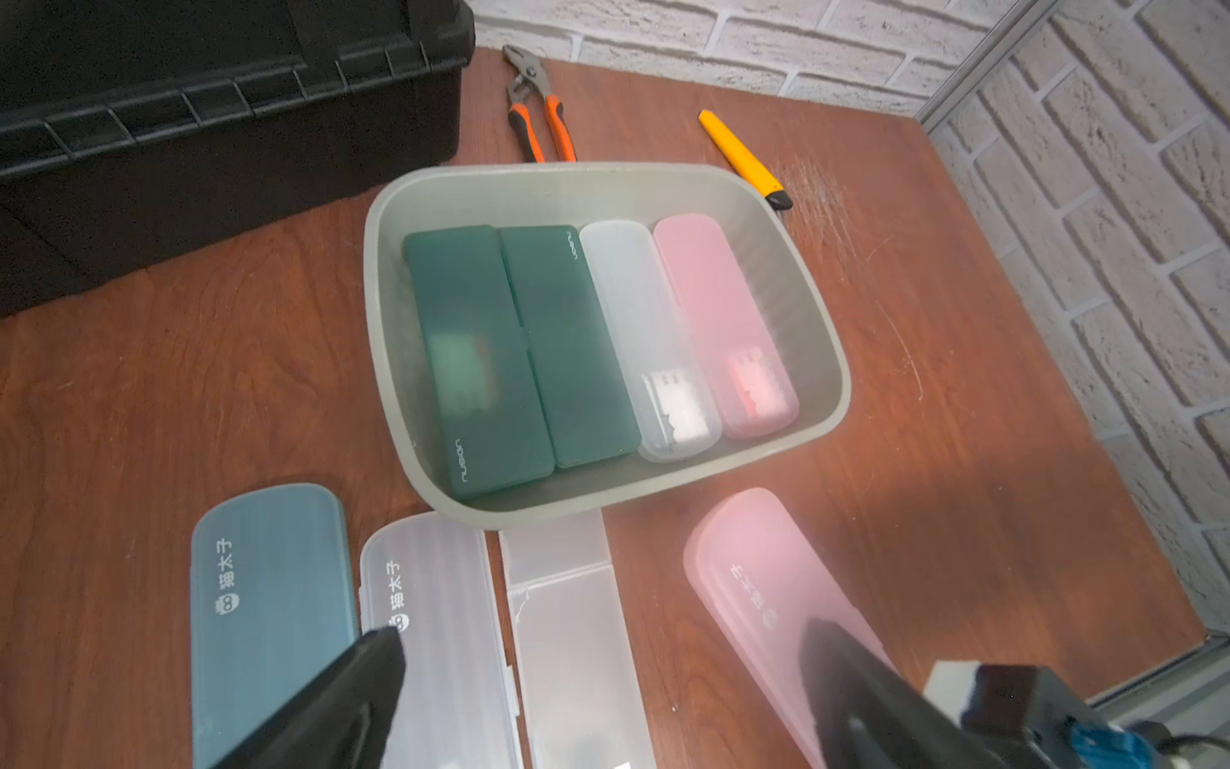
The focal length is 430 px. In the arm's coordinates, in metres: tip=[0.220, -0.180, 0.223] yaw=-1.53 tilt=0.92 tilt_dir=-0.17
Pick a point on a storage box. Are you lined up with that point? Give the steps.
Storage box: at (553, 193)
Spot straight below the gripper: (521, 615)
Gap right in the image ≈ 0.000 m
Gap up in the image ≈ 0.309 m
Image right, in the arm's axes = (cos(yaw), sin(yaw)) = (cos(-1.53), sin(-1.53)) = (0.041, -0.999)
Image up, in the arm's axes = (-sin(yaw), cos(yaw)) = (0.999, 0.041)
Move = gap right × image right + gap up × image up = 0.000 × (0.041, -0.999) + 0.309 × (0.999, 0.041) = (0.309, 0.013) m
Goal = tip + move = (0.220, -0.180) + (0.309, 0.013) = (0.529, -0.167) m
Length of the move = √(0.309² + 0.013²) = 0.309 m
Lined up (within 0.02 m)? 0.309 ≥ 0.02, so no
